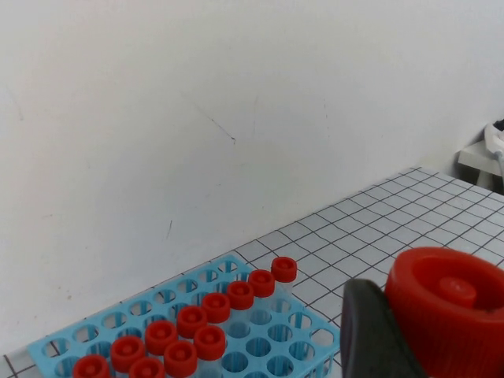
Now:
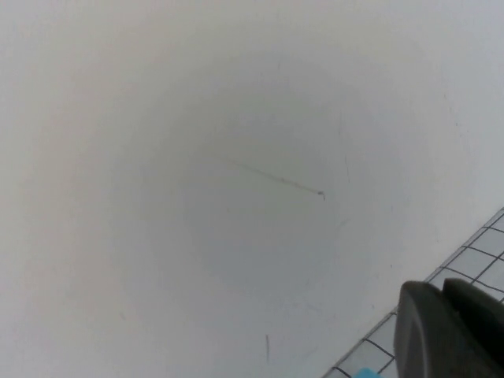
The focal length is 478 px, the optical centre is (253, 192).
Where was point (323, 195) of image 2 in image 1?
[235, 135]
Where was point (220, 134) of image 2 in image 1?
[181, 70]
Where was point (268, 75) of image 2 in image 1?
[221, 42]
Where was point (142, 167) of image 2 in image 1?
[129, 75]
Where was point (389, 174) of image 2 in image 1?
[280, 135]
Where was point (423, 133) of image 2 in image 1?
[307, 115]
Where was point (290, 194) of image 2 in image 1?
[215, 127]
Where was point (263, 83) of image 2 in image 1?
[216, 46]
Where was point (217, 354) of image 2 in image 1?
[139, 223]
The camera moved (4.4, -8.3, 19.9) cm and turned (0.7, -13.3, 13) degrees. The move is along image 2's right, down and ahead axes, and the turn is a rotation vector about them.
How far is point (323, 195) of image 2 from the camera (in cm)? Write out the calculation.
Match in image 1: (235, 135)
Lens distortion: small
With the camera's turn undone = (235, 135) rotated by (-0.7, 13.3, -13) degrees = (334, 133)
Shift in y = 133 - 195 = -62 px
Pixels from centre = 133 - 192 = -59 px
Depth = (focal length * move down - pixels from centre * move ahead) / shift = (478 * (-8.3) - (-59) * 19.9) / (-62) = (-3967.4 - (-1174.1)) / (-62) = -2793.3 / (-62) = 45.1 cm
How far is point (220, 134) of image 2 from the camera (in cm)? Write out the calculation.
Match in image 1: (181, 70)
Lens distortion: small
With the camera's turn undone = (181, 70) rotated by (-0.7, 13.3, -13) degrees = (267, 84)
Shift in y = 84 - 134 = -50 px
Pixels from centre = 84 - 192 = -108 px
Depth = (focal length * move down - pixels from centre * move ahead) / shift = (478 * (-8.3) - (-108) * 19.9) / (-50) = (-3967.4 - (-2149.2)) / (-50) = -1818.2 / (-50) = 36.4 cm
